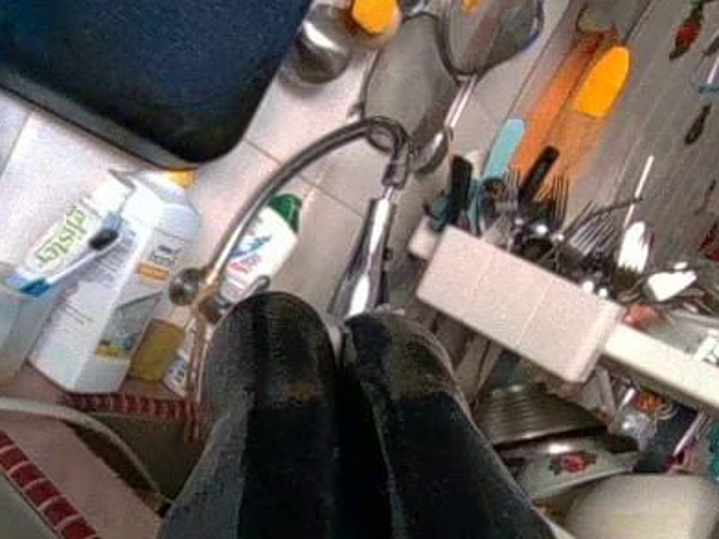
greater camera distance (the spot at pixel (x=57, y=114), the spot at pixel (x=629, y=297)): The spot at pixel (x=629, y=297)
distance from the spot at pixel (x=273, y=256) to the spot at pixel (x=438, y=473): 28.5 inches
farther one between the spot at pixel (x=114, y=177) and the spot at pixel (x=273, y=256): The spot at pixel (x=273, y=256)
